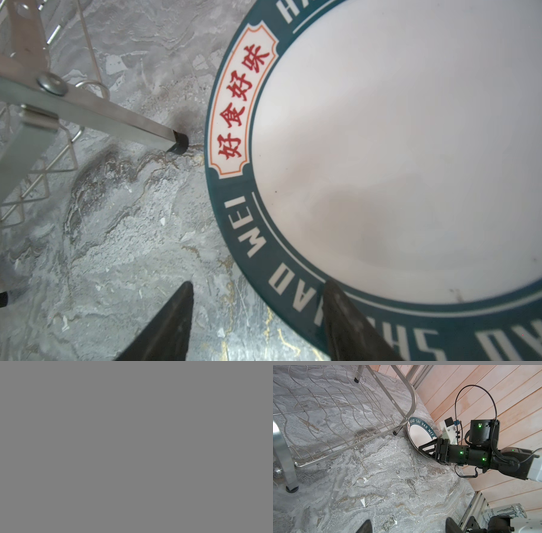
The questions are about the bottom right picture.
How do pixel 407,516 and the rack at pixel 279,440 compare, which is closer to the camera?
The nearer one is the rack at pixel 279,440.
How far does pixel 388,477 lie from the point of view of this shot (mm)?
341 mm from the camera.
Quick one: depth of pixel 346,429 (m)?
The camera is 0.335 m from pixel 346,429.
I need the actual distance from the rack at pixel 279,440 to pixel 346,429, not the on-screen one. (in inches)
It comes to 8.5 in.
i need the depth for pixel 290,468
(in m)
About 0.154 m from the camera.
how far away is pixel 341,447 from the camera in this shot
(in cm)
Approximately 30.2 cm.
